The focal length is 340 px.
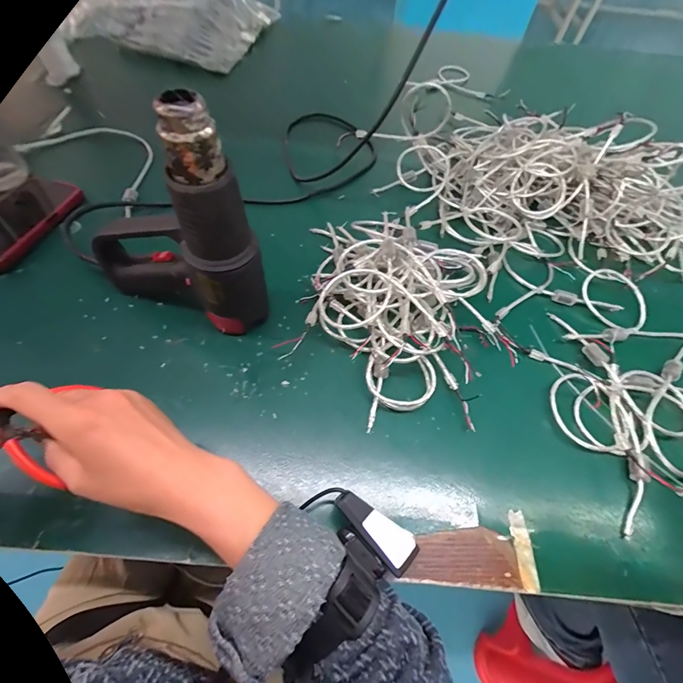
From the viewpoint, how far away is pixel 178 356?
14.86 inches

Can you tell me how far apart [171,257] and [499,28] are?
1.631 metres

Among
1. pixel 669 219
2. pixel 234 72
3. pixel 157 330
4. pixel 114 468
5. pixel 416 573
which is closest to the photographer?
pixel 114 468

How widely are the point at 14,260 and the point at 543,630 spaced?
1.018 meters

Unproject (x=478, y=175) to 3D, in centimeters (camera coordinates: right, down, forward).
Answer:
(21.3, -25.9, 53.8)

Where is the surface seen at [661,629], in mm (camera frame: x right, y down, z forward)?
(398, 358, 429)

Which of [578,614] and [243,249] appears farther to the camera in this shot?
[578,614]

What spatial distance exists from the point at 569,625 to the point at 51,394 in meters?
0.841

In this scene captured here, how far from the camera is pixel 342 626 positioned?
0.736 feet

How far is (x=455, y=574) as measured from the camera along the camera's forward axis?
0.295 metres

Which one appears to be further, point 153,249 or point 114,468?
point 153,249

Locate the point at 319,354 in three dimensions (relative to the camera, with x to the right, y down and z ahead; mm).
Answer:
(-25, 14, 391)

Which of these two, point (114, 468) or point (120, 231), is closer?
point (114, 468)

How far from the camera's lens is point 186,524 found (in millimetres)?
219

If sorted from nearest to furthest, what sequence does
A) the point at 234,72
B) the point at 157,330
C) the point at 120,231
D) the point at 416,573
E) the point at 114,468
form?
1. the point at 114,468
2. the point at 416,573
3. the point at 120,231
4. the point at 157,330
5. the point at 234,72

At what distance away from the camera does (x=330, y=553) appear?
0.232 metres

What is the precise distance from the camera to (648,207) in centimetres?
50.7

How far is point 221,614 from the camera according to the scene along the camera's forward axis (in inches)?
8.34

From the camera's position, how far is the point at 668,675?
1.341 feet

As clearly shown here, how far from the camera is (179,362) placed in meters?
0.375

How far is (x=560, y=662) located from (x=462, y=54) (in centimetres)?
181.6

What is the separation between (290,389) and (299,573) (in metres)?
0.182

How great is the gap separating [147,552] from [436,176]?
59.7 cm
